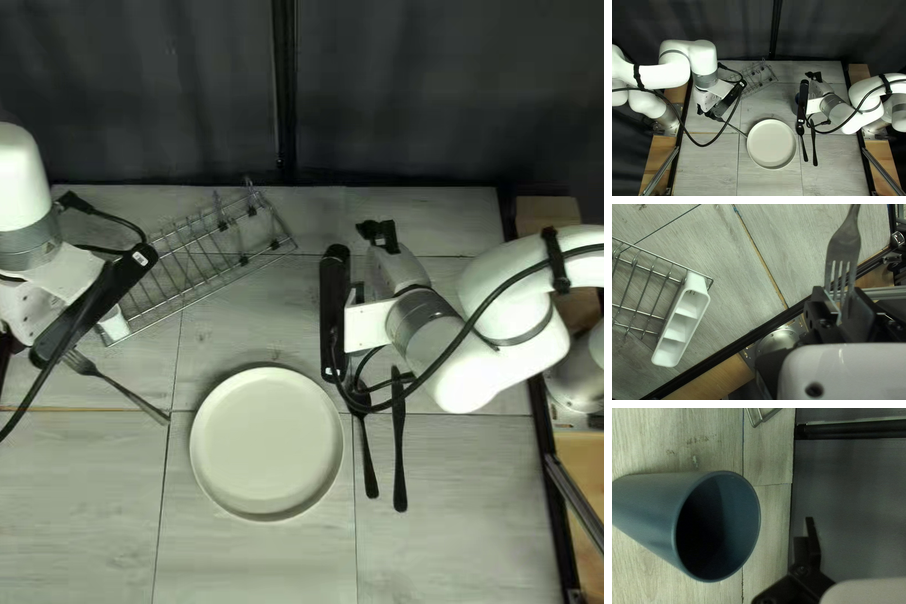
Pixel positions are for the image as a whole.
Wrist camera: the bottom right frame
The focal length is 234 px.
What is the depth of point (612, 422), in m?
0.24
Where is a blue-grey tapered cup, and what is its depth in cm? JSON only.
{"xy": [641, 508], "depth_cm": 18.2}
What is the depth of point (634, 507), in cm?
19.0
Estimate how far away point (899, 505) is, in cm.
48.1
